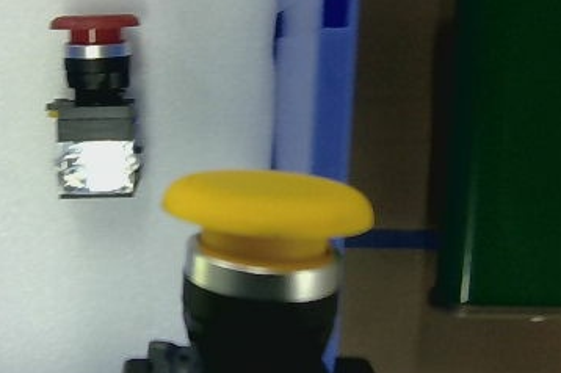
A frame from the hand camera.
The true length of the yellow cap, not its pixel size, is 3.4 cm.
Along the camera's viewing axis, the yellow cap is 13.2 cm out.
